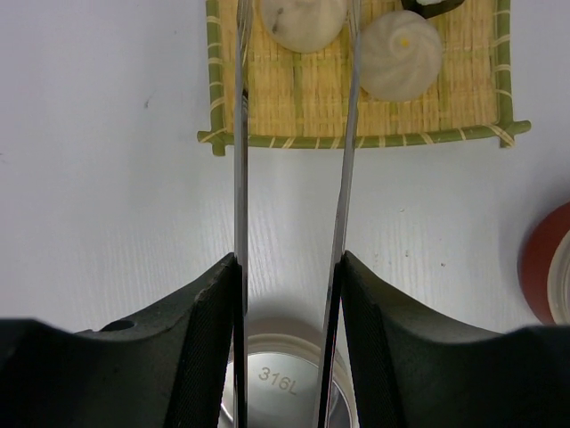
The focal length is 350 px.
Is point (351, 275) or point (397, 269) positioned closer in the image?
point (351, 275)

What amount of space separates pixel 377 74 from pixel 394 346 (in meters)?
0.200

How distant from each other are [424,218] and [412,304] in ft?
0.631

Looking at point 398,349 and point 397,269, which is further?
point 397,269

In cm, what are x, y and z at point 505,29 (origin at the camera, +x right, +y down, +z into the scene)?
(14.9, -12.8, 23.8)

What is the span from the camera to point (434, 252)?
0.887 ft

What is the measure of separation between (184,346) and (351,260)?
0.072 m

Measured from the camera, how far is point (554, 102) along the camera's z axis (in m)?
0.254

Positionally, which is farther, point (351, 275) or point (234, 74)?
point (234, 74)

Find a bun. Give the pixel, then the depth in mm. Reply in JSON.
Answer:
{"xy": [303, 20], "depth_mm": 224}

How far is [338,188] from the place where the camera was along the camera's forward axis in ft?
0.879

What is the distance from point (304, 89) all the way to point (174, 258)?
165 millimetres

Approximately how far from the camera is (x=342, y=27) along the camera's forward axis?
0.250 meters

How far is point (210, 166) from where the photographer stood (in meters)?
0.270

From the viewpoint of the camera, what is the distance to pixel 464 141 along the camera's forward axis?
0.853ft

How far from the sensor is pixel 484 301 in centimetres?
27.3

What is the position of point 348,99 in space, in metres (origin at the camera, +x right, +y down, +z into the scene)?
(0.042, -0.083, 0.251)

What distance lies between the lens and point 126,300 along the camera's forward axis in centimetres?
28.6
